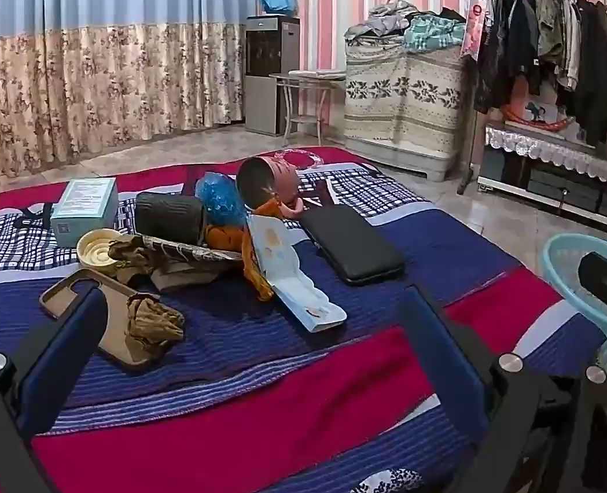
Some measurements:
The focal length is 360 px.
Query: Can you estimate how far the black case near (353,243) is from the light blue box near (87,205), in mm?
Result: About 330 millimeters apart.
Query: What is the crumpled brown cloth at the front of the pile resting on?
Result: A brown tray
Query: What's the depth to the crumpled brown wrapper near (153,321), in mm?
Result: Its depth is about 262 millimeters.
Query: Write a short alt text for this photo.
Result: Assorted household items piled on a striped blue and red cloth in a room with floral curtains.
Query: Work out how far the blue plastic ball near (220,197) is from the tipped pink cup near (266,182). Give it in mm.
Result: Estimated: 95 millimeters.
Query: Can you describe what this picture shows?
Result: Two dark gripper jaws face a blue, red and white striped cloth with a tray, a box, a pink container and other items on it, while curtains, a water dispenser and hanging clothes are in the background.
Query: Depth estimate for the surface at (173,185), please. Give it in mm.
Result: I'd estimate 534 millimeters.
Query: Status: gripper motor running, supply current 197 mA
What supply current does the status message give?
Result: 197 mA
